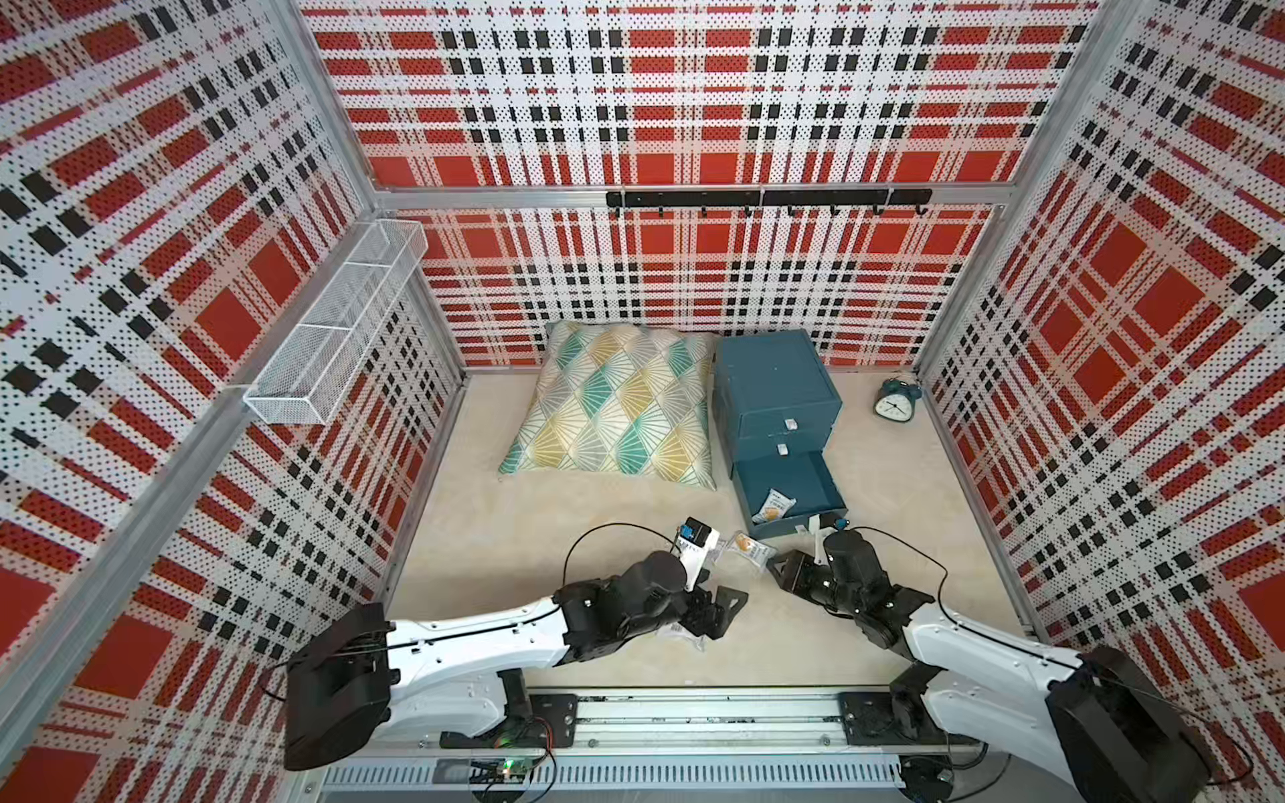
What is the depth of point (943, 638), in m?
0.565
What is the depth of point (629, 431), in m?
0.939
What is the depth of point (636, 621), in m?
0.609
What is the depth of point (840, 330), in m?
1.222
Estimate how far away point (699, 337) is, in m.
1.134
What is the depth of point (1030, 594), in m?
0.918
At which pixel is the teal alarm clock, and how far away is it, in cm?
(896, 399), 109.8 cm
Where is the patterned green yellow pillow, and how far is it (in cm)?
(614, 399), 96.2 cm
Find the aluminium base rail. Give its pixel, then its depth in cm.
(776, 746), 73.2 cm
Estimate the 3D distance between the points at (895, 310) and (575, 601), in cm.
98.6
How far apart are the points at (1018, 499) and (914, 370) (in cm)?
42.4
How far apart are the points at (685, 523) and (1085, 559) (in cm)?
66.4
